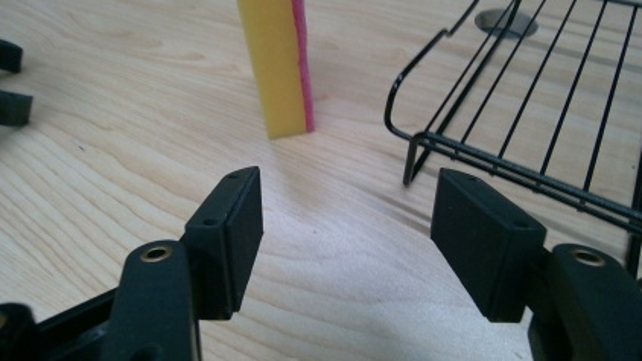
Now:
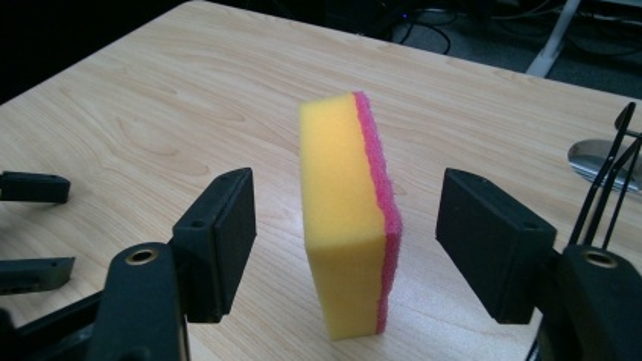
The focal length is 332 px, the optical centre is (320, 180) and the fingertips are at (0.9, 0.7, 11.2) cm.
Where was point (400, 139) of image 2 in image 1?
[337, 15]
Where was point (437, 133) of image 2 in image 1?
[368, 10]
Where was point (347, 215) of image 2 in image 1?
out of view
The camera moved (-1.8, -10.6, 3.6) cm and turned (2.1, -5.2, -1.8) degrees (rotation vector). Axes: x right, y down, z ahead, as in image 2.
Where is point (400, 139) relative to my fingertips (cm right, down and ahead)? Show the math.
Match in image 1: (337, 15)
Lens distortion: small
Without the rotation = (337, 15) rotated by (-2.1, 5.2, 1.8) degrees = (372, 30)
Shift in y = 30 − 139 = -109 px
Pixels from centre = 30 − 180 = -150 px
Depth = (focal length × move down − pixels from centre × move ahead) / shift = (332 × (-10.6) − (-150) × 3.6) / (-109) = (-3519.2 − (-540)) / (-109) = -2979.2 / (-109) = 27.3 cm
Right of the camera = (x − centre x) × depth / focal length = (400 − 320) × 27.3 / 332 = 6.6 cm
Down from the camera = (y − centre y) × depth / focal length = (139 − 180) × 27.3 / 332 = -3.4 cm
From the fingertips = (right, down, depth) − fingertips = (6.6, -3.4, 27.3) − (0.9, 0.7, 11.2) = (5.7, -4.1, 16.1) cm
Between the fingers? no
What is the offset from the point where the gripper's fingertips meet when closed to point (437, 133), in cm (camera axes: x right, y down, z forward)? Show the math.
Match in image 1: (368, 10)
Lens distortion: small
Without the rotation = (368, 10) rotated by (-2.1, 5.2, 1.8) degrees = (403, 24)
Shift in y = 24 − 133 = -109 px
Pixels from centre = 24 − 180 = -156 px
Depth = (focal length × move down − pixels from centre × move ahead) / shift = (332 × (-10.6) − (-156) × 3.6) / (-109) = (-3519.2 − (-561.6)) / (-109) = -2957.6 / (-109) = 27.1 cm
Right of the camera = (x − centre x) × depth / focal length = (437 − 320) × 27.1 / 332 = 9.6 cm
Down from the camera = (y − centre y) × depth / focal length = (133 − 180) × 27.1 / 332 = -3.8 cm
From the fingertips = (right, down, depth) − fingertips = (9.6, -3.8, 27.1) − (0.9, 0.7, 11.2) = (8.7, -4.5, 15.9) cm
Between the fingers? no
